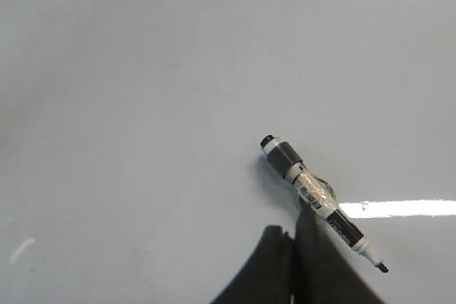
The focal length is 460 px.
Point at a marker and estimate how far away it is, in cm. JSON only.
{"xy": [284, 159], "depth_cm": 35.5}
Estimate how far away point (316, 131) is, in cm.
38.4
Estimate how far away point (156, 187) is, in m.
0.37
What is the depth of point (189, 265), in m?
0.36
